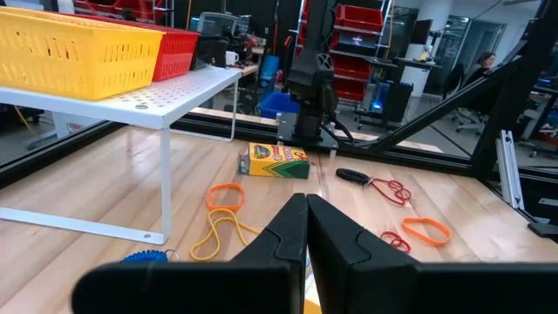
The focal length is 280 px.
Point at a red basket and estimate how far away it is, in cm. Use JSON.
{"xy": [361, 17], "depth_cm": 358.8}
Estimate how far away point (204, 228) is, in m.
0.315
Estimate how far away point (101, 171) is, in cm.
39.1
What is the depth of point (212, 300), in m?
0.036
